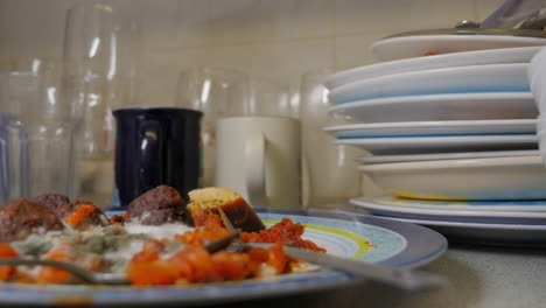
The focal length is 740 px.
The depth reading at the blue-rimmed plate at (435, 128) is 57.9 centimetres.
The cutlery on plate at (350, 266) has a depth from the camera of 41.0 centimetres.
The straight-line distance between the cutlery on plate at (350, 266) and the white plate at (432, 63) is 23.3 centimetres.
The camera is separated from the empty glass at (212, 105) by 91.2 centimetres.
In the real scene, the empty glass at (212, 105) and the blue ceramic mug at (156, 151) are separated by 18.7 centimetres, point to point.
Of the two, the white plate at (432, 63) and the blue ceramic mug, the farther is the blue ceramic mug.
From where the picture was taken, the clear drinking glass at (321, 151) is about 82.6 centimetres away.
